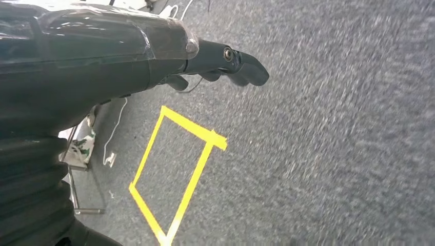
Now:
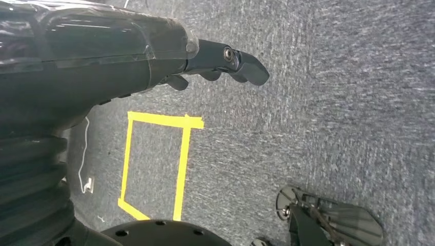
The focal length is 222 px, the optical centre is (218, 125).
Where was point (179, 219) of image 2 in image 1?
[177, 227]
